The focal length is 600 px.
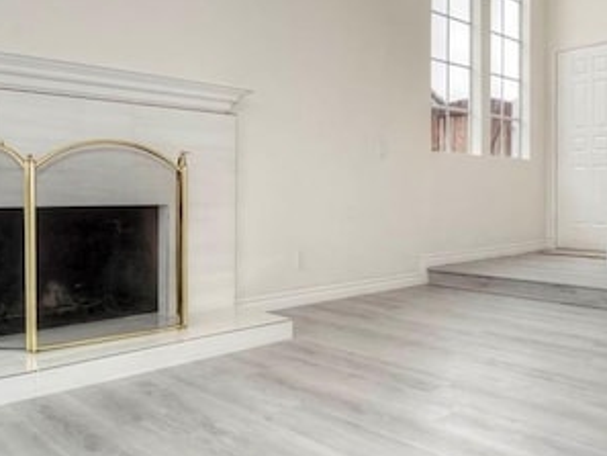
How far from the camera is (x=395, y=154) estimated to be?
5.10 meters

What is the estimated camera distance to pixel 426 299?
465 cm

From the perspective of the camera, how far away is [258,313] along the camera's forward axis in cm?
382

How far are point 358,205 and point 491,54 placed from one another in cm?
254

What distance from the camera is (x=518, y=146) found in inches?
255

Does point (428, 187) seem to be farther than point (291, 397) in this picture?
Yes

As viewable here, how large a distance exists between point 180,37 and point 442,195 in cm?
288

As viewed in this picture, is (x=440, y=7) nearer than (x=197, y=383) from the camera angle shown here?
No

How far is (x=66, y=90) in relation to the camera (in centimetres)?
315

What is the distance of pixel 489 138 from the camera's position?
19.7 ft

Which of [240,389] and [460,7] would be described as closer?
[240,389]

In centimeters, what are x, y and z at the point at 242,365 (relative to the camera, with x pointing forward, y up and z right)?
(302, -67, -29)

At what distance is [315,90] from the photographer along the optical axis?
448 cm

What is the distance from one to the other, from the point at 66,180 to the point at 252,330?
1.23 meters

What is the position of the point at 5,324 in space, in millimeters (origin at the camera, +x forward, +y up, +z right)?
(3038, -455, -1421)

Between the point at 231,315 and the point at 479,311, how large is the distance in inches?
67.9

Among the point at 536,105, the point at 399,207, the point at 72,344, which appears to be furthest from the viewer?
the point at 536,105

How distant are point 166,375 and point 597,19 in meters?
5.92

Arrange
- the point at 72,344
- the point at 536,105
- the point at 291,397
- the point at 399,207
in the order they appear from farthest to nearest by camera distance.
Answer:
the point at 536,105 → the point at 399,207 → the point at 72,344 → the point at 291,397

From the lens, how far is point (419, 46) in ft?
17.2

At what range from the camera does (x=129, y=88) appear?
3344mm

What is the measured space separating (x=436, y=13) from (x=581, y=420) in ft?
14.1

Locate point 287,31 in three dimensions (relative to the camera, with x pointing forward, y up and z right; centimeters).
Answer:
(428, 142, -11)
